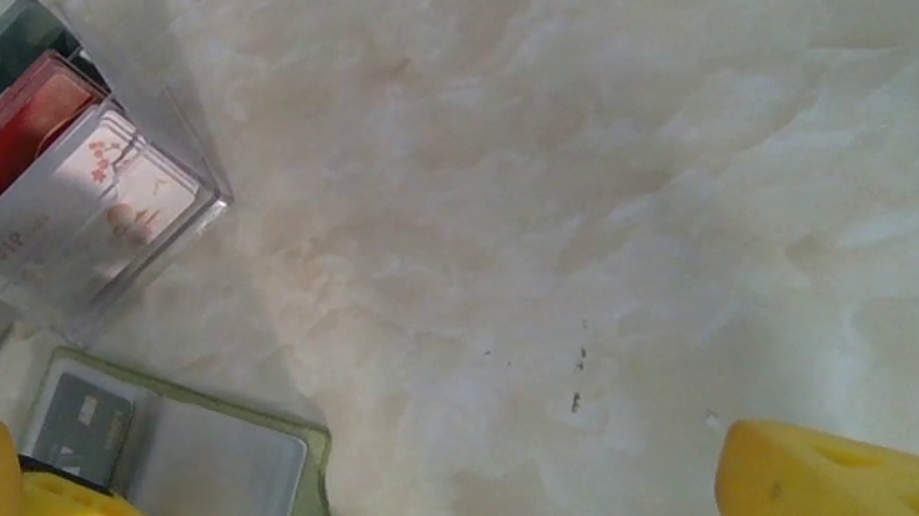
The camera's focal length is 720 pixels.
Q1. Is the Euclidean distance from the gripper fingertips to the dark credit card at column 79, row 426 at most 0.6 meters? (Y/N)
A1. Y

Q2. Where is the dark credit card at column 79, row 426 vertically in the frame compared to the card holder at column 104, row 211, up or down?
A2. down

Q3. Give the sideways direction in the photo in which the card holder at column 104, row 211 must be moved to align with the gripper.
A3. right

